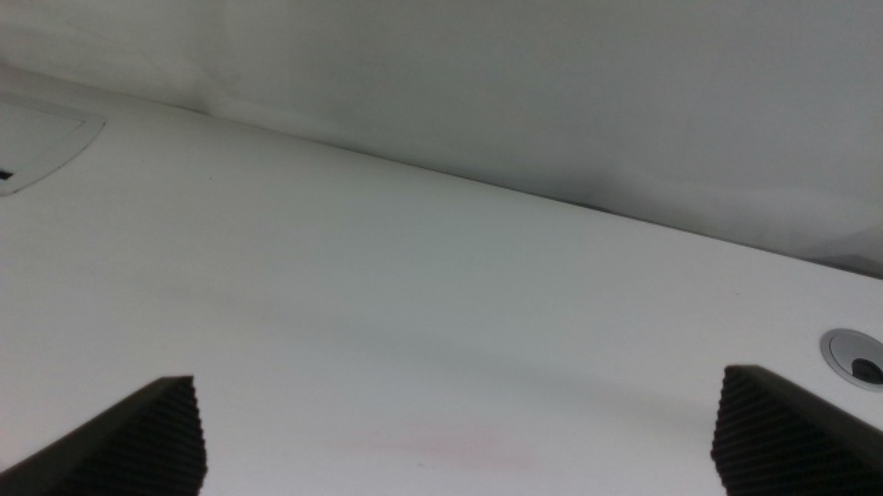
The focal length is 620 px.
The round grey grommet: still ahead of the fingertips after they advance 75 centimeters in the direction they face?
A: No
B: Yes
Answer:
A
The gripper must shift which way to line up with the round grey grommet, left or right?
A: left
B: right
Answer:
B
